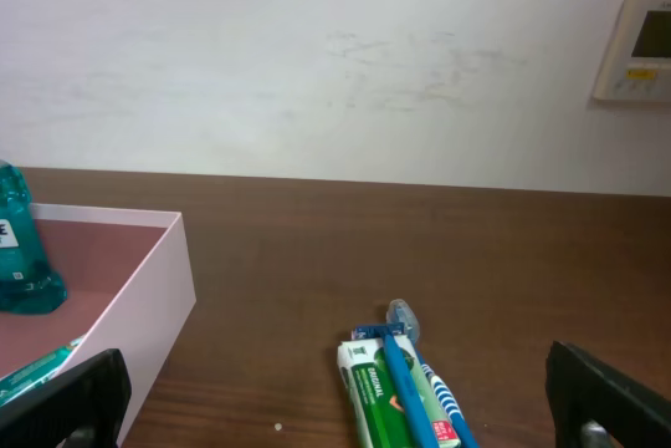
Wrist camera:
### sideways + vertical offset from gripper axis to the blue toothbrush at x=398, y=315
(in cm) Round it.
6 cm right; 14 cm down.

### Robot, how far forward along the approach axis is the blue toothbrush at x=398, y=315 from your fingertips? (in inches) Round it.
About 8 in.

